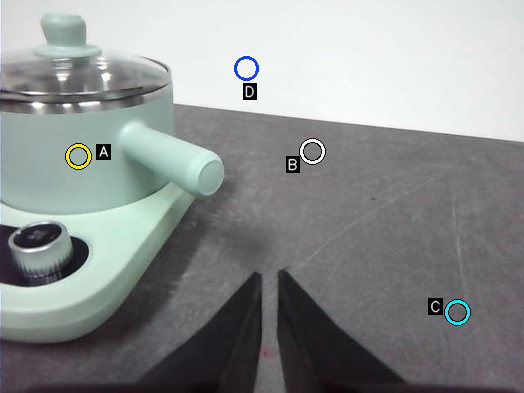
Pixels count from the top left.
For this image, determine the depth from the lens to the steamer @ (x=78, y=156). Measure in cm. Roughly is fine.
27 cm.
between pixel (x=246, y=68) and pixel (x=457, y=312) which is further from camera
Pixel (x=246, y=68).
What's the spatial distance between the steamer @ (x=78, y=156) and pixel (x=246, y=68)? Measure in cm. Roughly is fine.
49 cm.
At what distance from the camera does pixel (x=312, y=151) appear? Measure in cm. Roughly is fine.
58 cm.
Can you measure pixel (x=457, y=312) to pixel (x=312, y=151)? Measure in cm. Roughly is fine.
33 cm.
